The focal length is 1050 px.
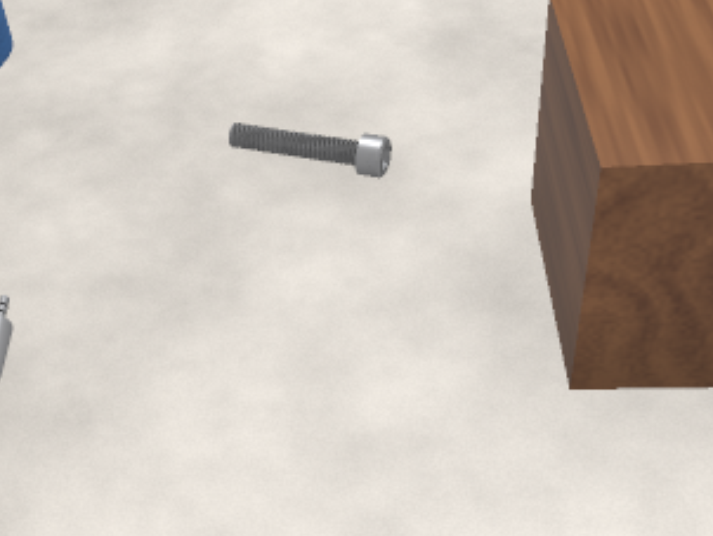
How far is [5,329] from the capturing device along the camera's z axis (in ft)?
1.096

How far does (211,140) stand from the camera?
42.4 cm

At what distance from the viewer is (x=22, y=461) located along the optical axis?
0.992ft

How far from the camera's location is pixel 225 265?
14.40 inches

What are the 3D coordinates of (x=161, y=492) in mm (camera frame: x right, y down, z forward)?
(-55, 64, 293)

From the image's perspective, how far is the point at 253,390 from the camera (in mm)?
321

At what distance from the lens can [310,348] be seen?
33.4 centimetres

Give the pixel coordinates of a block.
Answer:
(669, 187)

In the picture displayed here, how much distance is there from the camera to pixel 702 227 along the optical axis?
0.914ft

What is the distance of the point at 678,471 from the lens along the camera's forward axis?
29.6 centimetres

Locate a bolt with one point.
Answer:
[315, 147]

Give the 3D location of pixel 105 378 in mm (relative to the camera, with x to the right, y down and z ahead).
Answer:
(-80, 35, 327)
